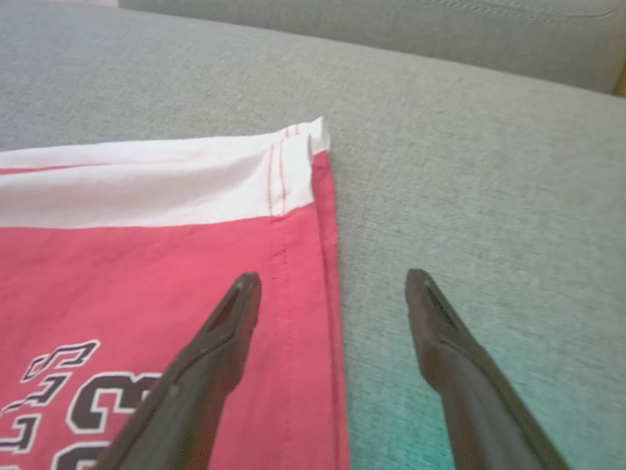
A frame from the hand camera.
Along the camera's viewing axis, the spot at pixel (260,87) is 205 mm out.
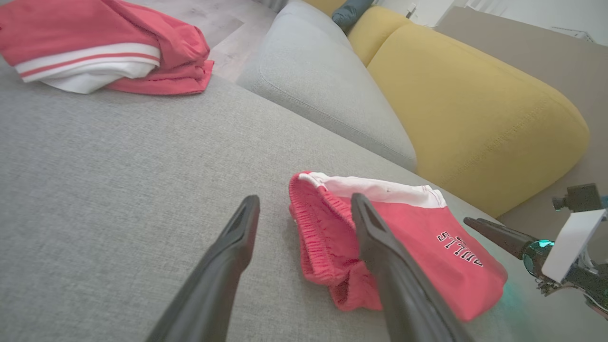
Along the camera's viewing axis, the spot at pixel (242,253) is 78 mm out.
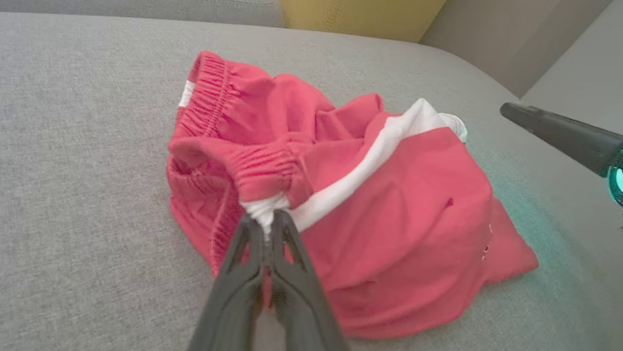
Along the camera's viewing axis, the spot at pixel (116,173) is 174 mm out.
